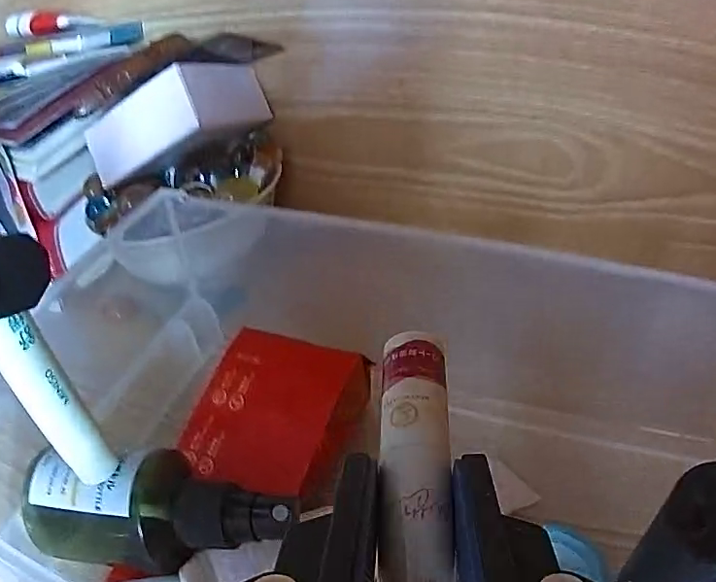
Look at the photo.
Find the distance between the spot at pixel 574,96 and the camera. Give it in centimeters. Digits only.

26.0

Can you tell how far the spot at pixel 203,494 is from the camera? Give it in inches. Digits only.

6.8

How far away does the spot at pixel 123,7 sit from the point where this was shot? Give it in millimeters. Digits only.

321

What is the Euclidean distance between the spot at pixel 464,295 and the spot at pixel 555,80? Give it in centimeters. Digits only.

12.3

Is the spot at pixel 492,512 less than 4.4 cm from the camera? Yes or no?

No.

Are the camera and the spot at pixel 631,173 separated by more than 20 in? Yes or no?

No.

